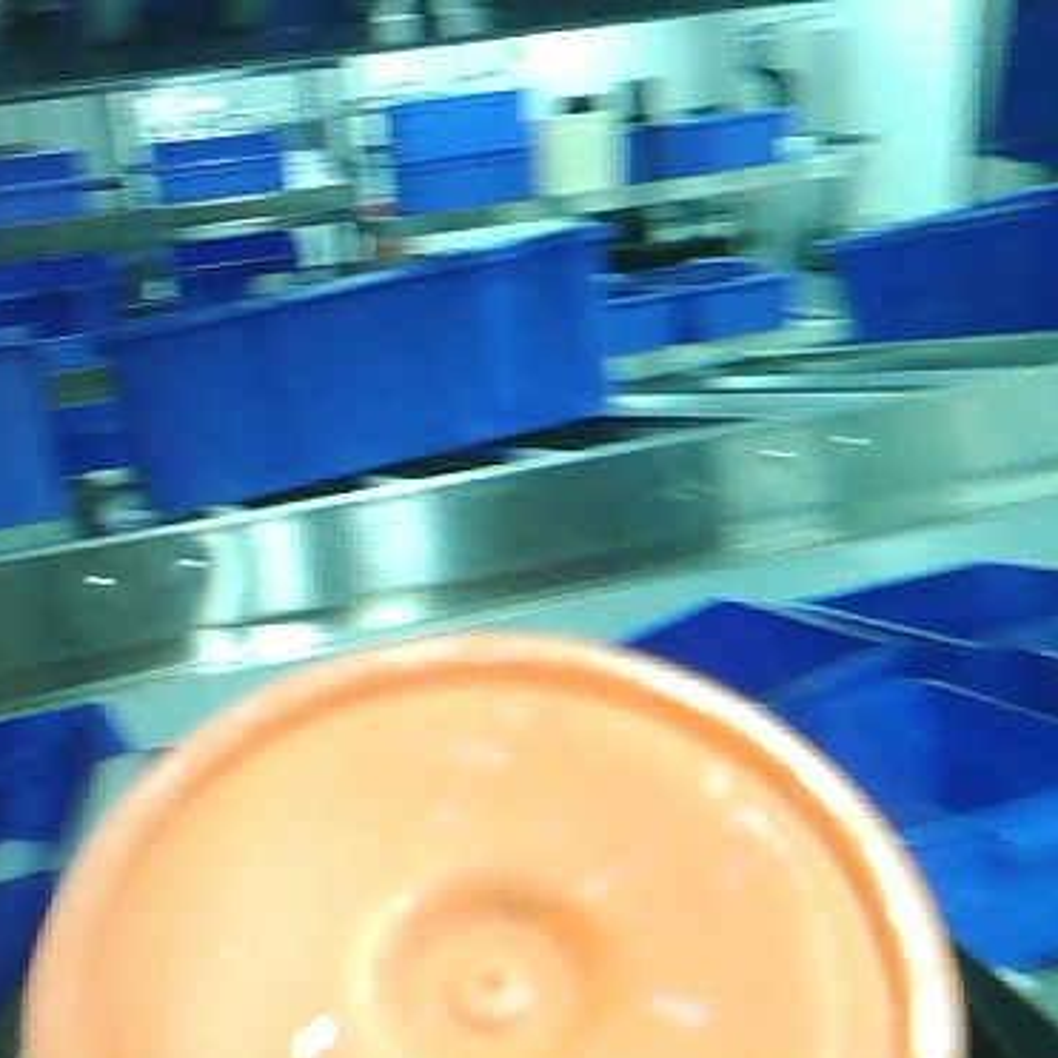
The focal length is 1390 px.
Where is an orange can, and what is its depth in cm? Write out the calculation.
Pixel: (500, 1019)
Opposite edges: (27, 1002), (959, 1002)
Size in pixels = 959 − 27 = 932 px
Physical size ≈ 5.4 cm
Depth = focal length × physical size ÷ size in pixels = 1390 × 5.4 ÷ 932 = 8.1 cm
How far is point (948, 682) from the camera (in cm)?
164.5
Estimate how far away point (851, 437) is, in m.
1.02
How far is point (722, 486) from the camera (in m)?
1.00
